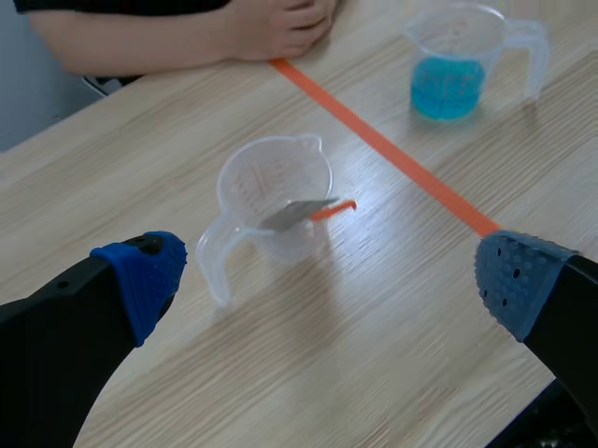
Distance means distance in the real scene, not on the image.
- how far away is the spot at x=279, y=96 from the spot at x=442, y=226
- 26.5 cm.
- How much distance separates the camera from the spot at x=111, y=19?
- 46.5 cm.
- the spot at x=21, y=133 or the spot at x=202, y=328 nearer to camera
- The spot at x=202, y=328.
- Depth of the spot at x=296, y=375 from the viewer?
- 30.1 cm.
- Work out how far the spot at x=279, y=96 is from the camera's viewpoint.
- 47.3 cm.
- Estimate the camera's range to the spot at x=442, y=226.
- 35.0 cm.
